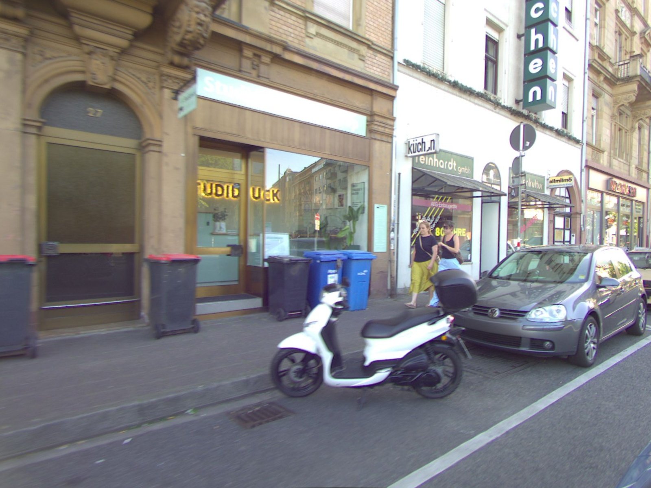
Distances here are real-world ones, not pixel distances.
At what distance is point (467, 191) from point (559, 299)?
701 cm

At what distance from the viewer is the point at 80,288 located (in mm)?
5681

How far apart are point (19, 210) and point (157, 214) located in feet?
5.17

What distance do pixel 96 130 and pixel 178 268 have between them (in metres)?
2.24

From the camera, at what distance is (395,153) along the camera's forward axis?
8870 mm

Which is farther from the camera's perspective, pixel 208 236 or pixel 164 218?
pixel 208 236

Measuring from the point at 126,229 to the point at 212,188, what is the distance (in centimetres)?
402

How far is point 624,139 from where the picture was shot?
65.4 ft

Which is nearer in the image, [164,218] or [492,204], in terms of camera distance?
[164,218]

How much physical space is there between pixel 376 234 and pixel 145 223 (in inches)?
181

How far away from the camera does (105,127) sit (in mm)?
5825

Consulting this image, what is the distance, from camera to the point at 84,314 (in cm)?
573

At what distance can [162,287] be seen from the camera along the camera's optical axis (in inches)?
213

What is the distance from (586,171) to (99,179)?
17440mm

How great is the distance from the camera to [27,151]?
5.00 metres

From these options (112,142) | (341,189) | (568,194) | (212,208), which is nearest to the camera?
(112,142)

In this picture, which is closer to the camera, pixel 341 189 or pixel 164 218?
pixel 164 218

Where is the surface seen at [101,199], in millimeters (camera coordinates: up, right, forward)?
(610, -3146, 5813)

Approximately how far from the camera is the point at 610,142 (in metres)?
18.1

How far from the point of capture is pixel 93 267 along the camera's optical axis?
5804 mm

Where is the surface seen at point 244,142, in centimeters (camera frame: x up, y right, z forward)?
(172, -141, 716)

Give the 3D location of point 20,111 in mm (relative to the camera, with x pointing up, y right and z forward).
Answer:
(1517, -3607, 4905)

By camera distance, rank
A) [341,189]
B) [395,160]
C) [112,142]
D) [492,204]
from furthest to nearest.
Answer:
[492,204]
[341,189]
[395,160]
[112,142]
